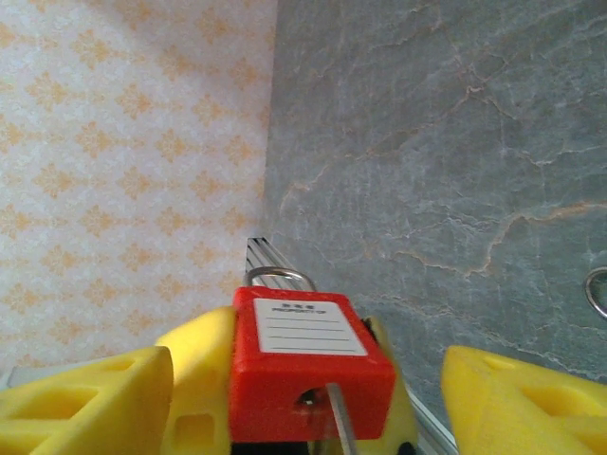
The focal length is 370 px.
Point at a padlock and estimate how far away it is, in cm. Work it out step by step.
Position in the image: (309, 375)
Endpoints: (233, 363), (394, 369)
Size in pixels = √((394 - 233)² + (369 - 363)²) = 161 px
Real size ≈ 3.8 cm
Distance from the camera = focal length × real size / size in pixels = 370 × 3.8 / 161 = 8.7 cm
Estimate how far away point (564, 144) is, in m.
0.197
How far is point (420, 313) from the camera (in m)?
0.302
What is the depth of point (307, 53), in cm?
49.5
